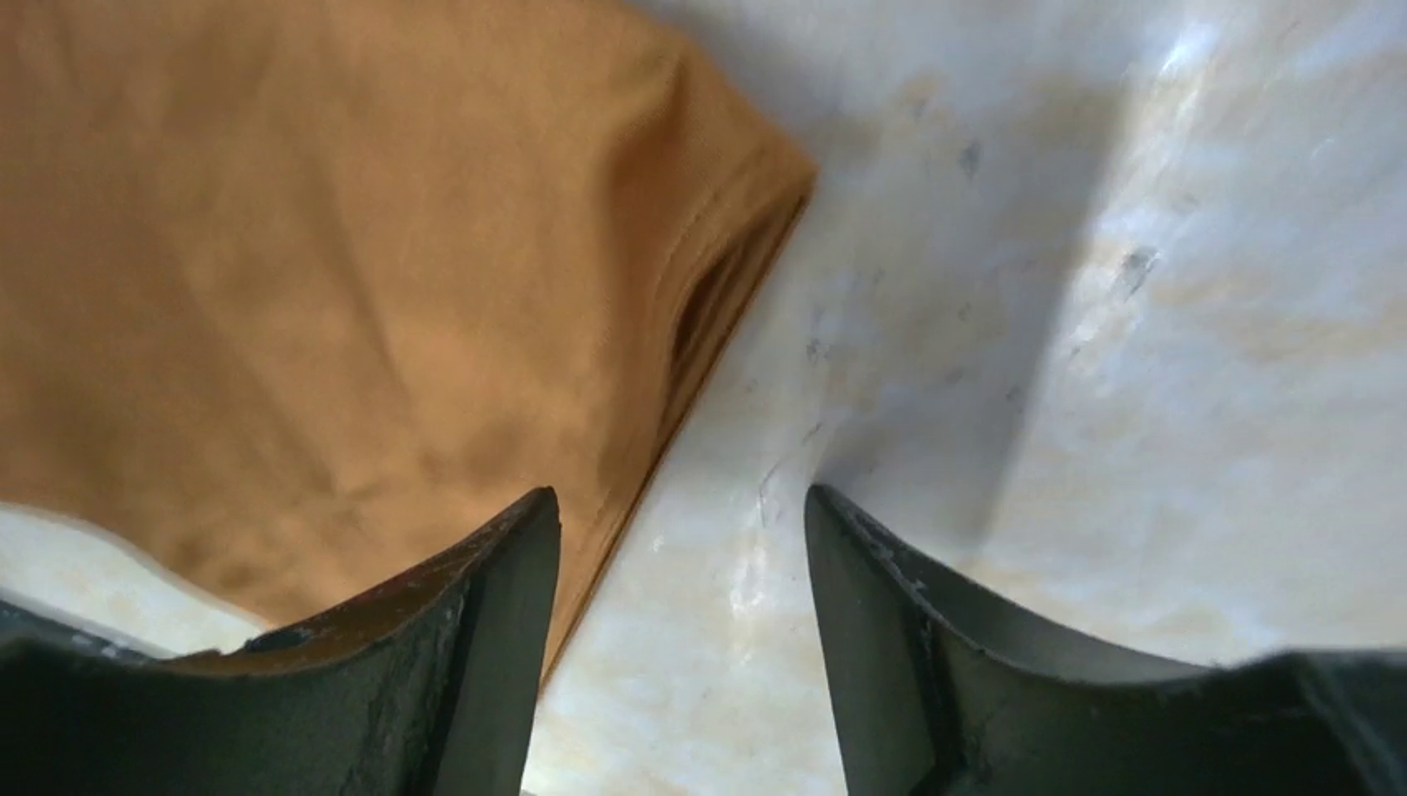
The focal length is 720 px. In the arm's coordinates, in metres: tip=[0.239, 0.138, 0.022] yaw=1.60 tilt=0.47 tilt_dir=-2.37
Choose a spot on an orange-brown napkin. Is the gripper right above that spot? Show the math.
Orange-brown napkin: at (397, 223)
Spot straight below the gripper: (702, 472)
Error right in the picture ≈ -0.064 m
Error up in the picture ≈ 0.051 m
Picture right, in the arm's axes = (cos(yaw), sin(yaw)) = (cos(1.60), sin(1.60)) = (-0.029, 1.000)
Picture up, in the arm's axes = (-sin(yaw), cos(yaw)) = (-1.000, -0.029)
Move = error right * picture right + error up * picture up = -0.064 * (-0.029, 1.000) + 0.051 * (-1.000, -0.029) = (-0.049, -0.065) m
Target = tip + move = (0.239, 0.138) + (-0.049, -0.065) = (0.190, 0.073) m
Distance to move = sqrt((-0.049)^2 + (-0.065)^2) = 0.081 m
Lined up (within 0.02 m)? 0.081 >= 0.02, so no
